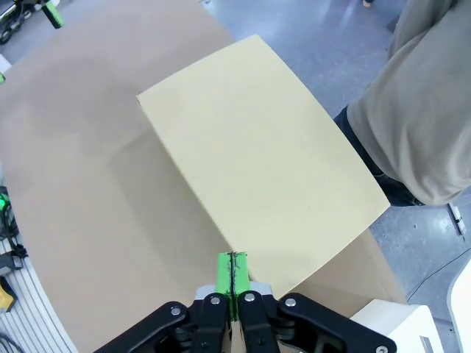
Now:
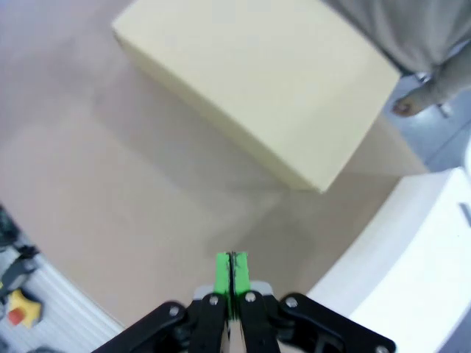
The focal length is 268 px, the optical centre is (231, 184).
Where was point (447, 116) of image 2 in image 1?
[461, 233]
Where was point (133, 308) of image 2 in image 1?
[89, 337]
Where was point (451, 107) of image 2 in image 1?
[464, 225]
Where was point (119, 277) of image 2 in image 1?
[86, 306]
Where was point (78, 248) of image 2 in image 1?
[59, 268]
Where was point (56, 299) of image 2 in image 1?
[28, 300]
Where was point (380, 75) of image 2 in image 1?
[366, 201]
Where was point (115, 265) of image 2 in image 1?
[86, 295]
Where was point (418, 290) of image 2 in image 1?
out of view
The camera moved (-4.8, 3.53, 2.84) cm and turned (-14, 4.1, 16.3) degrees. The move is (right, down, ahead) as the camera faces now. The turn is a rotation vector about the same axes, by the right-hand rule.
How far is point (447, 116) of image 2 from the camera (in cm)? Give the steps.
Match in image 1: (461, 233)
Lens distortion: too large to triangulate
Depth by eye ≈ 119.1 cm
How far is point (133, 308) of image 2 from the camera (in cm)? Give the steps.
Match in image 1: (89, 337)
Lens distortion: too large to triangulate
Depth by eye ≈ 42.5 cm
